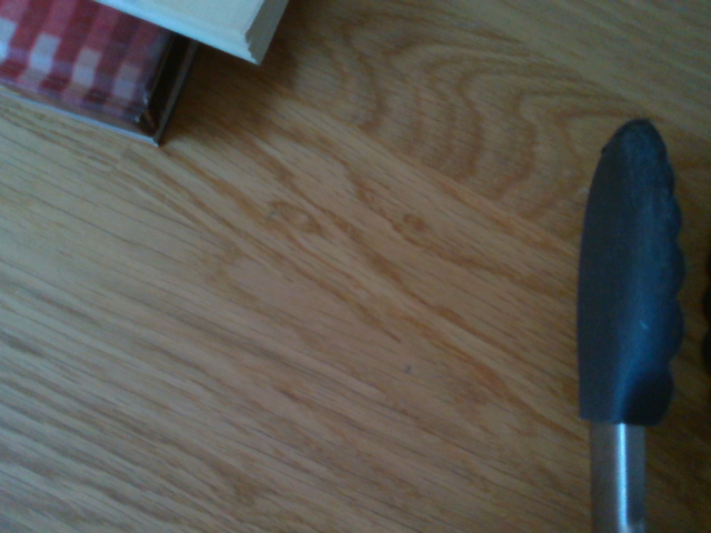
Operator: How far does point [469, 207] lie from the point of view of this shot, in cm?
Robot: Approximately 19.2 cm.
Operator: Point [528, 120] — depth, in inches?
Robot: Estimated at 7.8 in.
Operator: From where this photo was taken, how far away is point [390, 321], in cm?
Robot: Around 18.6 cm.
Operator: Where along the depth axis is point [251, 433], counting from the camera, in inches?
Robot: I'd estimate 7.1 in.
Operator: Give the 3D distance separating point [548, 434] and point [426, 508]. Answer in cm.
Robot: approx 3.8 cm
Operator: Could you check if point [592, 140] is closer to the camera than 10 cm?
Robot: no
